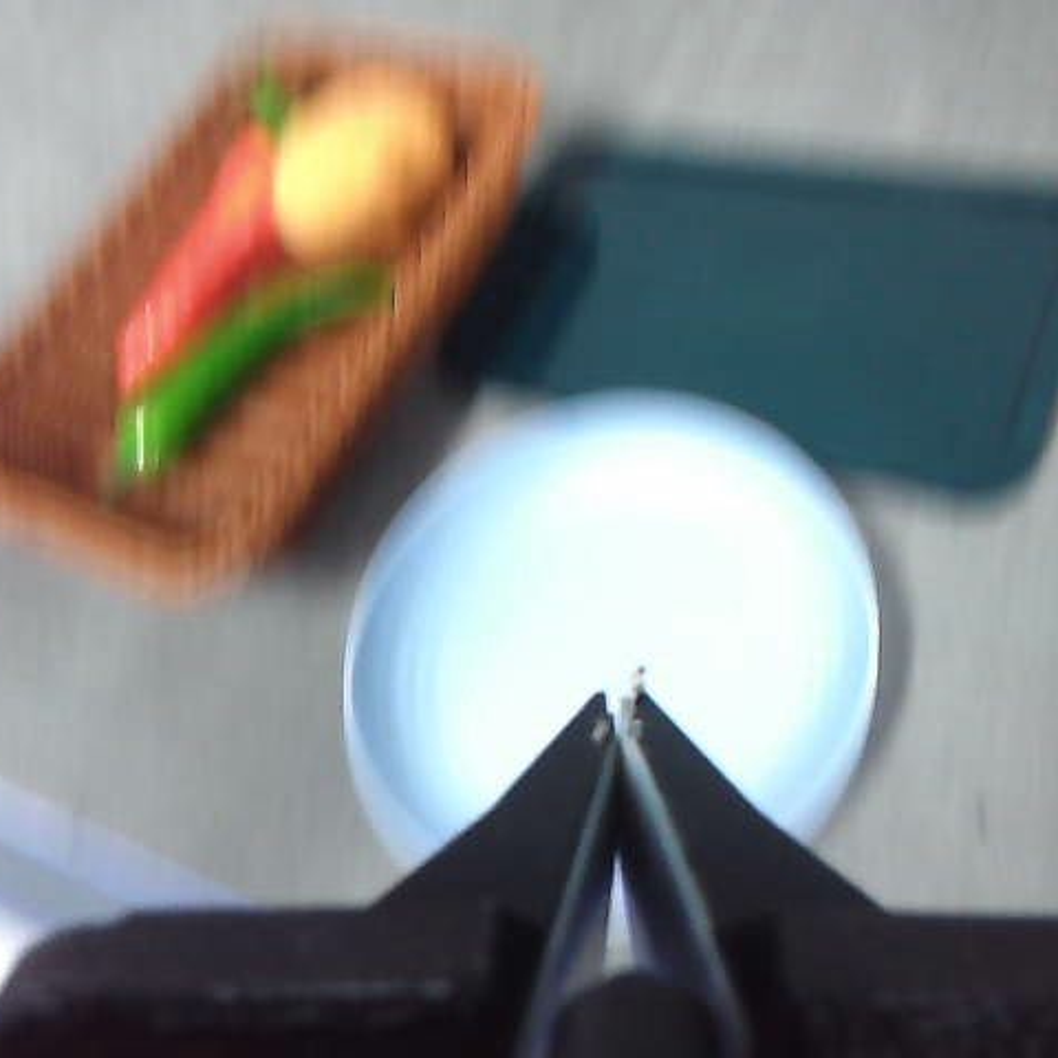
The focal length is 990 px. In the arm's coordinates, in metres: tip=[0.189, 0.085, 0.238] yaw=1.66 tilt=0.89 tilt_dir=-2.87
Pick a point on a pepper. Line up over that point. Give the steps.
Pepper: pixel (228, 364)
Where the gripper would land: (768, 954)
Gap right in the image ~ -0.224 m
Gap up in the image ~ 0.243 m
Image right, in the arm's axes = (cos(yaw), sin(yaw)) = (cos(1.66), sin(1.66)) = (-0.089, 0.996)
Image up, in the arm's axes = (-sin(yaw), cos(yaw)) = (-0.996, -0.089)
Move = gap right * image right + gap up * image up = -0.224 * (-0.089, 0.996) + 0.243 * (-0.996, -0.089) = (-0.222, -0.245) m
Goal = tip + move = (0.189, 0.085) + (-0.222, -0.245) = (-0.033, -0.160) m
Length of the move = sqrt((-0.222)**2 + (-0.245)**2) = 0.331 m
Lined up before moving (within 0.02 m)? 0.331 >= 0.02, so no
